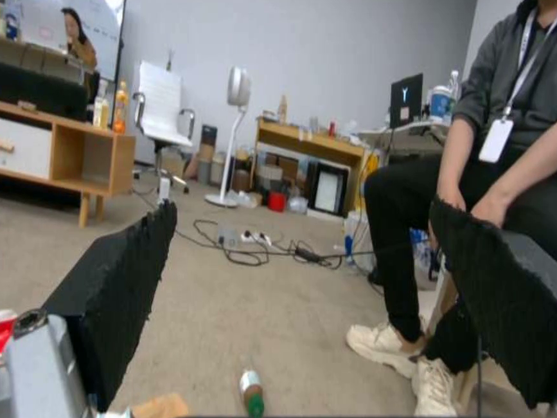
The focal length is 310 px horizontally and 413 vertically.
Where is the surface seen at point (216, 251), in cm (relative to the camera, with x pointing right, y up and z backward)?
(-35.3, -18.1, -179.4)

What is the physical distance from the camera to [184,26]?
4.464 m

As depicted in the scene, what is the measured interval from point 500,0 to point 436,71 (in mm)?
1401

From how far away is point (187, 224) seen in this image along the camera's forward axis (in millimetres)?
2116

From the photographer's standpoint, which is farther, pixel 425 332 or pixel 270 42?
pixel 270 42

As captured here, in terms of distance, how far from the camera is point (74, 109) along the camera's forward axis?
177.9cm

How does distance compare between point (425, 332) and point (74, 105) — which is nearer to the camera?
point (425, 332)

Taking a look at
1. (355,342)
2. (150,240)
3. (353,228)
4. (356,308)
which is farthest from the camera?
(353,228)

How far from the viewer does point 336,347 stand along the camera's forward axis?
112.4 cm

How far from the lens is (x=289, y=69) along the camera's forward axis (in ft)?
15.551

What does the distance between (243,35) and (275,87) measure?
721 mm

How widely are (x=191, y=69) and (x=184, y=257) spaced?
352.4 centimetres

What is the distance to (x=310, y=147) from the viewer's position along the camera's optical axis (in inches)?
163.44

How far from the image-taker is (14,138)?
5.005 feet

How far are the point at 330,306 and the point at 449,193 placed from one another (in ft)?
2.352

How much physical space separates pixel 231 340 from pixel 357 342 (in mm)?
451

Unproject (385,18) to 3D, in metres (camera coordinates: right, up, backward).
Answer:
(1.645, 2.193, -4.796)

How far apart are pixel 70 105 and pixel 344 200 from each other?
3092mm

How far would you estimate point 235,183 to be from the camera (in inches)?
142.39

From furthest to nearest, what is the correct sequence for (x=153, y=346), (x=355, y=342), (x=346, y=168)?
1. (x=346, y=168)
2. (x=355, y=342)
3. (x=153, y=346)

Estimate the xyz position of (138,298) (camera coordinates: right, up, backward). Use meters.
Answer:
(-0.040, -0.019, -0.089)

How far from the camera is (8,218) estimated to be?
1.462m

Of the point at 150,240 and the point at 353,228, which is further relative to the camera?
the point at 353,228
